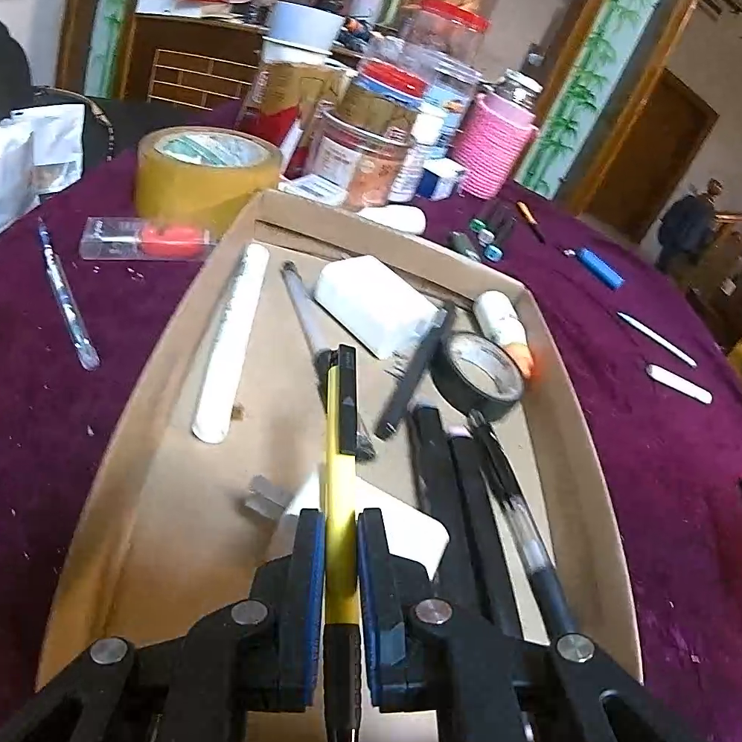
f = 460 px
What's the minimum gripper opening that fits around the black tape roll near column 456, row 362 (metres)? Answer in JSON.
Answer:
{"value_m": 0.054}
Distance from camera: which is greater, the black tape roll near column 456, row 362 or the yellow pen near column 341, row 627? Answer in JSON.
Answer:
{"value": "black tape roll"}
Checking: how far is the black tape roll near column 456, row 362 from the long white strip near column 216, row 399 (metres)? Answer in JSON.
Answer:
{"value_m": 0.148}
If you stretched a string from the yellow pen near column 341, row 627 straight to the white charger block near column 386, row 315, how long would it be (metres)? Answer in JSON.
Answer:
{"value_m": 0.178}
